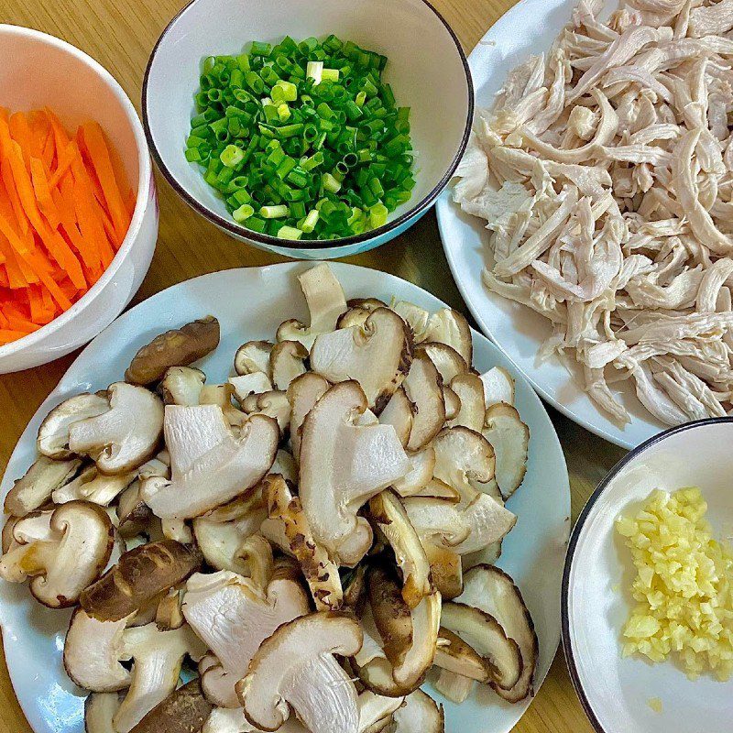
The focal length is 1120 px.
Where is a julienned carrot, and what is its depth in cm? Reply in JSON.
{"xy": [105, 176], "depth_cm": 40.3}
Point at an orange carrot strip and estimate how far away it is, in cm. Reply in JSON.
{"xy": [39, 225], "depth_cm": 38.9}
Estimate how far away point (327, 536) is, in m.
0.352
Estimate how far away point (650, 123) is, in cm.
42.2
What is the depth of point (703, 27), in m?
0.432
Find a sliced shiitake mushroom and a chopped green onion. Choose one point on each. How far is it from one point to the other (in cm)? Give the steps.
Sliced shiitake mushroom: at (509, 617), depth: about 38.1 cm
Chopped green onion: at (302, 137), depth: about 41.2 cm
Offset across the image: about 18.4 cm
Depth offset = 41.2 - 38.1 = 3.1 cm
Distance = sqrt(offset across the image^2 + depth offset^2) = sqrt(18.4^2 + 3.1^2) = 18.7 cm
